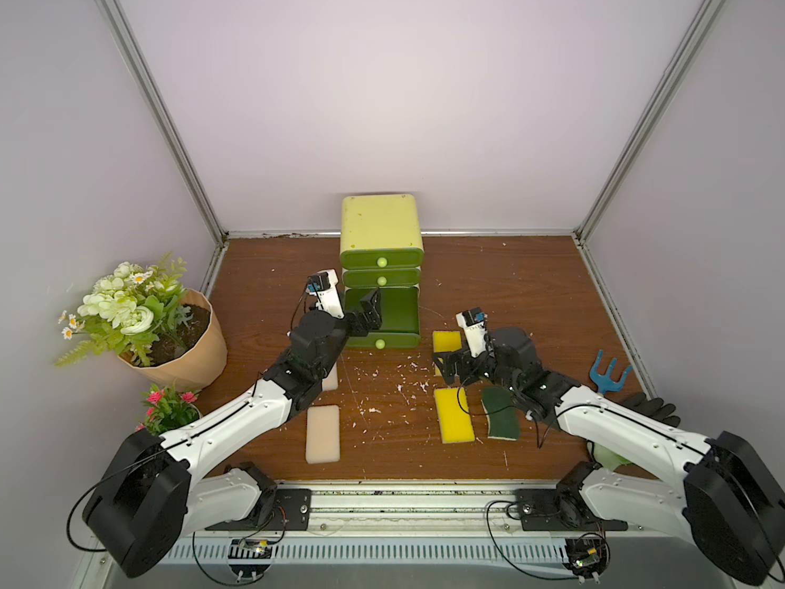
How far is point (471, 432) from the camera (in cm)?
83.0
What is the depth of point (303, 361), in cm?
61.6
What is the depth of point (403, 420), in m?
0.86
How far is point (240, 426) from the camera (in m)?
0.51
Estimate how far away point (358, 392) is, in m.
0.90
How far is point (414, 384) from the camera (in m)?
0.92
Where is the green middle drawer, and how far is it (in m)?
(356, 277), 0.970 m
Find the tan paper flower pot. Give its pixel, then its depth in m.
(191, 352), 0.780 m
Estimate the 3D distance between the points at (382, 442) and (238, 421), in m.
0.41
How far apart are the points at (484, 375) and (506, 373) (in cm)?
5.4
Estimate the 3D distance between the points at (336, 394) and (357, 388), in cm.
5.2
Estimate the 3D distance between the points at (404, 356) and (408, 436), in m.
0.19
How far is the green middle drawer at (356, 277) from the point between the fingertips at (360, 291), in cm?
16.9
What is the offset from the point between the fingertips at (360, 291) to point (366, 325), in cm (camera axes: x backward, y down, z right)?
7.7, 5.9, 1.5
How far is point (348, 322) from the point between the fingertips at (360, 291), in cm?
10.4
